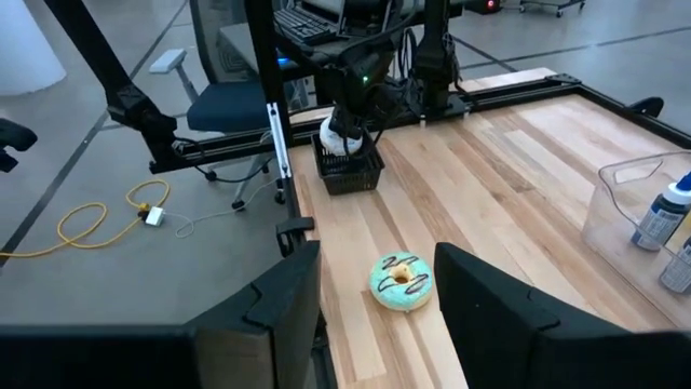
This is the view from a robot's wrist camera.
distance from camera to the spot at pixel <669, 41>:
3596 millimeters
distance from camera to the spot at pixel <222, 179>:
2260 millimeters
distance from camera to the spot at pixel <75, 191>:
2328 millimeters
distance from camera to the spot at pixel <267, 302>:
67 millimeters
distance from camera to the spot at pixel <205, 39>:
1924 millimeters
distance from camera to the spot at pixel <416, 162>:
696 millimeters
